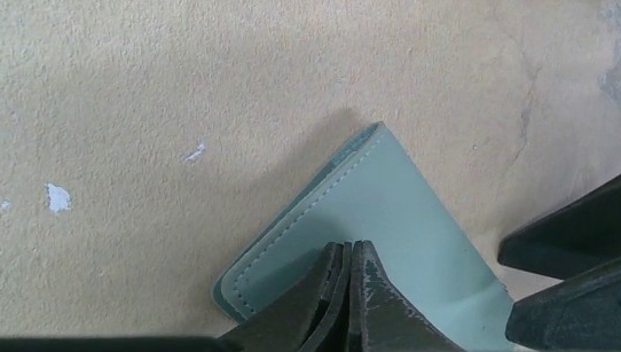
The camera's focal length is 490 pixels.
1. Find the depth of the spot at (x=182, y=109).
0.15 metres.
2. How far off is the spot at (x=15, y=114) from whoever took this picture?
0.13 metres.
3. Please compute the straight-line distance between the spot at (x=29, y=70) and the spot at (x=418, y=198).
0.12 metres.
